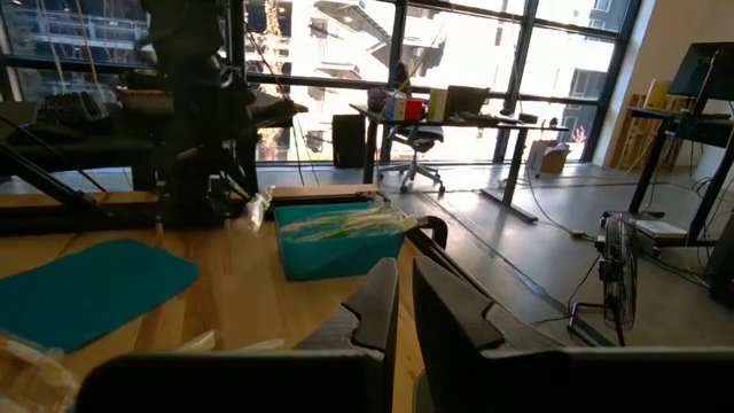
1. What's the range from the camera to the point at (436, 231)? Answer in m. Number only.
0.69
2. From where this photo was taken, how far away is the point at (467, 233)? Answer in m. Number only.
2.76
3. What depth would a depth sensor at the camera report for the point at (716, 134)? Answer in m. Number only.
2.30
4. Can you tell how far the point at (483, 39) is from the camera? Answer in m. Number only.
3.87
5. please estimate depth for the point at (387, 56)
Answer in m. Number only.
3.62
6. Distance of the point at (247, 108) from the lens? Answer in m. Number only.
0.43
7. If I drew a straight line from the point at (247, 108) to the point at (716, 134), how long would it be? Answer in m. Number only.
2.97
